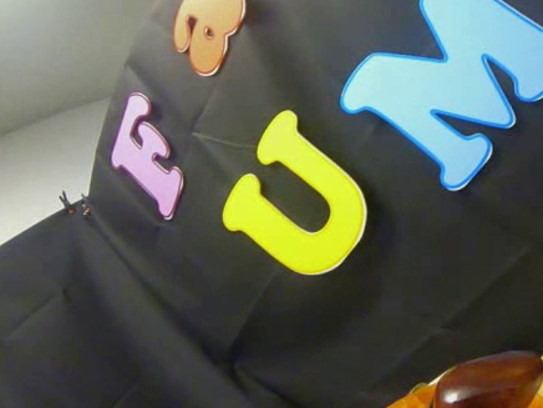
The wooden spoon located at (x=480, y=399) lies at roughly 7 centimetres from the camera.
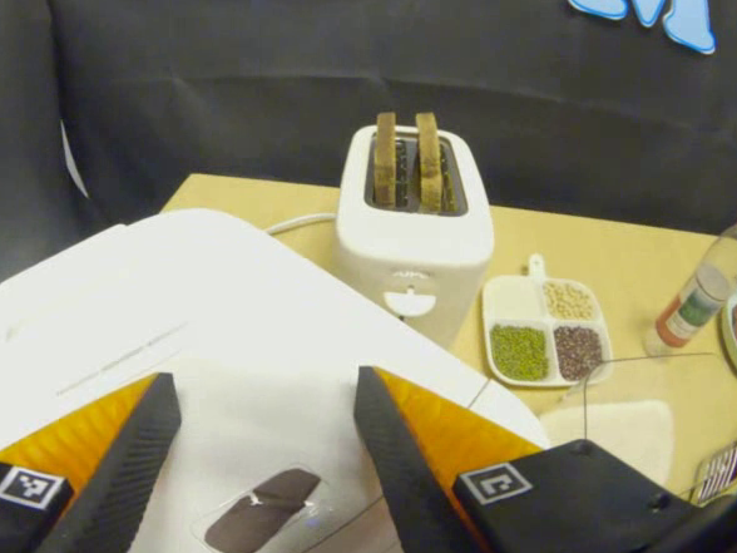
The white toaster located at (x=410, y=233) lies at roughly 33 centimetres from the camera.
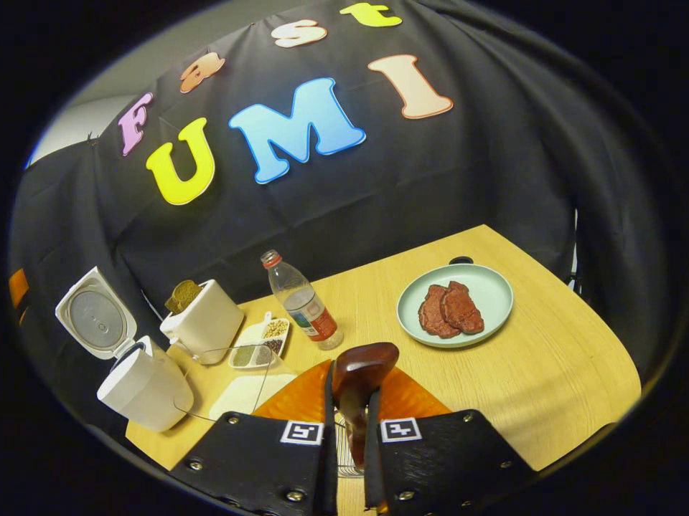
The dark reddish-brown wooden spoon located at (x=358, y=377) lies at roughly 9 centimetres from the camera.
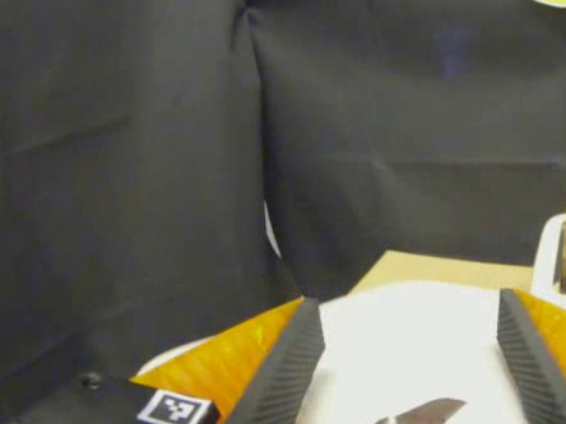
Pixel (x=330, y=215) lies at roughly 89 centimetres from the camera.
